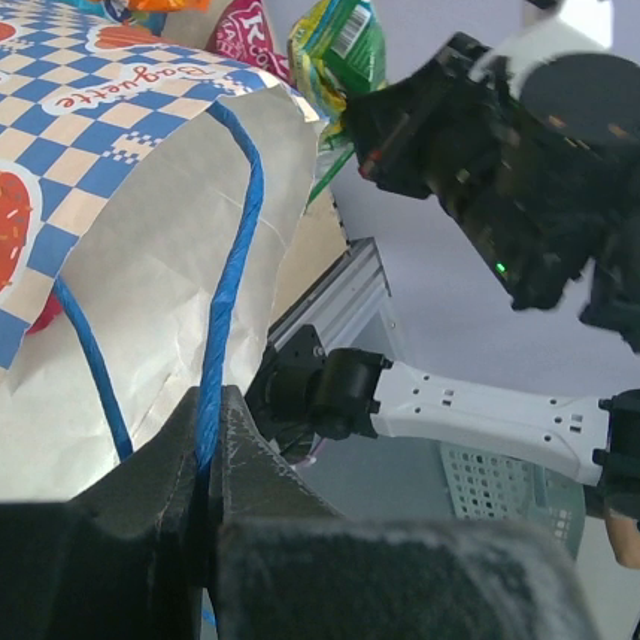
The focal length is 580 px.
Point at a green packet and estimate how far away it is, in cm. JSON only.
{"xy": [336, 41], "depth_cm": 40.5}
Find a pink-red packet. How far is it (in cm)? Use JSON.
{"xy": [240, 39], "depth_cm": 54.8}
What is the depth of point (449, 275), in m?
0.815
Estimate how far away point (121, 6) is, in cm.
46.9
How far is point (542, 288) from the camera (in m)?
0.299
